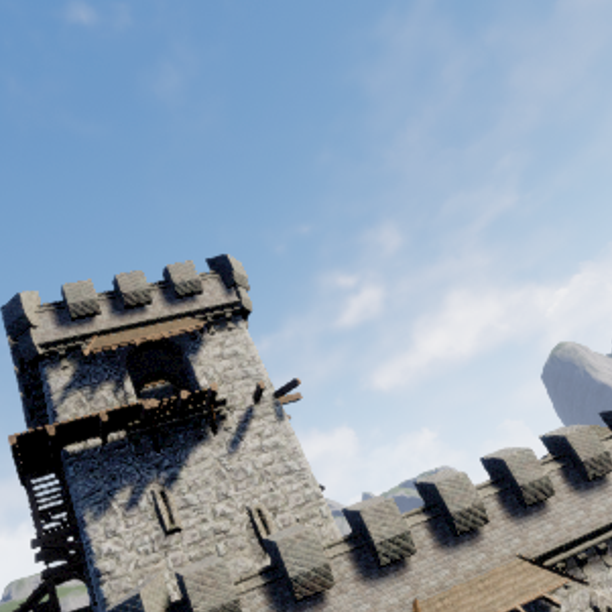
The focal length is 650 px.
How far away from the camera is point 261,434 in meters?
28.8

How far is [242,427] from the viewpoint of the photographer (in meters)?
28.7

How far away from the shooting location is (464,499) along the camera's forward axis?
22.3 metres

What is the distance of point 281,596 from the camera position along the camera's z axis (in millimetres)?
19306

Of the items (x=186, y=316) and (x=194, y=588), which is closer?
(x=194, y=588)

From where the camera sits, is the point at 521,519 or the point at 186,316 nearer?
the point at 521,519

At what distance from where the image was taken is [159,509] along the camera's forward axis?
25454 millimetres

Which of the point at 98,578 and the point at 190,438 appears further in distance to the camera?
the point at 190,438

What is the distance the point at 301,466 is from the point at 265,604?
31.2 ft

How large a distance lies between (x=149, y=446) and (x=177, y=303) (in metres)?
7.34

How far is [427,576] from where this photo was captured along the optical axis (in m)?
20.9

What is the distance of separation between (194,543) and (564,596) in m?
13.4

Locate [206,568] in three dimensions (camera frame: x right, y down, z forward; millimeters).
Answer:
(-3005, 7825, 18738)

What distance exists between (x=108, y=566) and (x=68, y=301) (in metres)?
11.8

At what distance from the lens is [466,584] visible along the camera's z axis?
21.0 m

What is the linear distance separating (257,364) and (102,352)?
7208 millimetres

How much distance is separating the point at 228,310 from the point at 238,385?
4.01 metres

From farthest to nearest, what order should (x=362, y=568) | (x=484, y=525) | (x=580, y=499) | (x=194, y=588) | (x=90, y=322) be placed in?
(x=90, y=322) > (x=580, y=499) > (x=484, y=525) > (x=362, y=568) > (x=194, y=588)

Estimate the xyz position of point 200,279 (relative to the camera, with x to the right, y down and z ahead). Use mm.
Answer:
(-5371, -1096, 31894)

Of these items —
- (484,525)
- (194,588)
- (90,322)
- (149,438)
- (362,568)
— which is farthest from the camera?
(90,322)

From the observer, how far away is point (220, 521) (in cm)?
2597

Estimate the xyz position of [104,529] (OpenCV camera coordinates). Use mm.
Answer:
(-7936, 8870, 24607)

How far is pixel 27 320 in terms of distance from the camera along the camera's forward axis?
2821 cm
